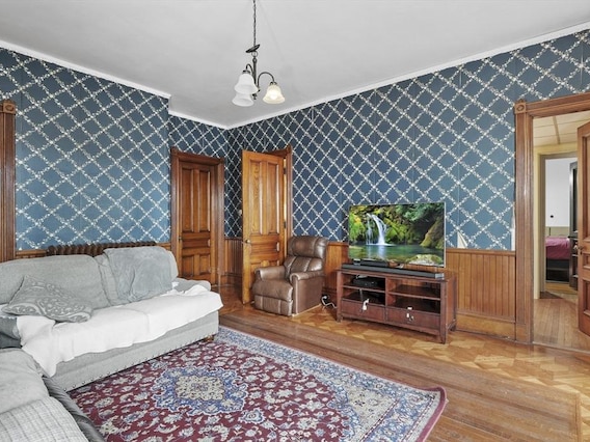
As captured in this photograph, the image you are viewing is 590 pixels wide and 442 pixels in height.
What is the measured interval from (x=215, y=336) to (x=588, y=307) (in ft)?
12.3

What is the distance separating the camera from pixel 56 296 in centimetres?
261

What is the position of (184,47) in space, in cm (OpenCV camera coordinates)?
(-109, -172, 341)

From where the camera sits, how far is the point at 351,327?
3763 millimetres

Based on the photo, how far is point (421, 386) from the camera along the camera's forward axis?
239 cm

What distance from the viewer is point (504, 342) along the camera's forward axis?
3.21m

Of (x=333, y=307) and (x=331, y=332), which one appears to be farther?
(x=333, y=307)

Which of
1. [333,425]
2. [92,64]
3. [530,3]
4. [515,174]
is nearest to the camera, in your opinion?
[333,425]

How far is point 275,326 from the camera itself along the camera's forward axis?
12.6 feet

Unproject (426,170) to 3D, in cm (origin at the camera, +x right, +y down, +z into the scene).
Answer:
(152, -58, 385)

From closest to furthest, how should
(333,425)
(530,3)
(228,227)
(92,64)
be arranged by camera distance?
(333,425)
(530,3)
(92,64)
(228,227)

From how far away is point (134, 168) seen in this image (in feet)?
14.6

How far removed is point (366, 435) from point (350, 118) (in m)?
3.71

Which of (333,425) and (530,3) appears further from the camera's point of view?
(530,3)

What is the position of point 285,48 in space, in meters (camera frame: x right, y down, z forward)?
(-0.09, -1.73, 3.40)

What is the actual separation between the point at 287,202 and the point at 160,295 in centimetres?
242

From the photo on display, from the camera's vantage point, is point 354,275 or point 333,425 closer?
point 333,425

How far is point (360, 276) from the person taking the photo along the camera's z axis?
4.01 meters

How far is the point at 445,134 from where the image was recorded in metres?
3.70

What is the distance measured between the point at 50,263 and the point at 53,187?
1.26 m

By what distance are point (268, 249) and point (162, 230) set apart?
1.49 meters

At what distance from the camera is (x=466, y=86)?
3539mm

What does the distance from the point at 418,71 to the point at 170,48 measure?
269 centimetres
